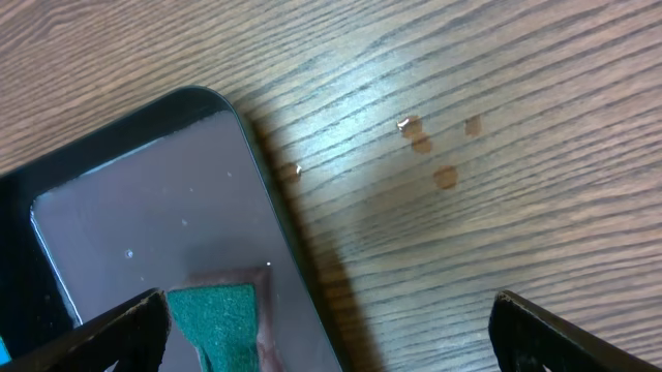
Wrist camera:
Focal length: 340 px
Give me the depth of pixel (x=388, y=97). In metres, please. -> That's 0.189 metres.
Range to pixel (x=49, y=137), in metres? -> Its depth is about 0.222 metres.
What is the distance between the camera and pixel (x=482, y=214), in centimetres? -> Roughly 18.9 centimetres from the viewpoint.
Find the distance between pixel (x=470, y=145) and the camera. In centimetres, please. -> Close to 18.6 centimetres.
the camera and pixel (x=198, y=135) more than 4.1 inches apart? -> Yes
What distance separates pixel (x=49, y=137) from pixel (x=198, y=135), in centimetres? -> Looks like 10.9 centimetres.
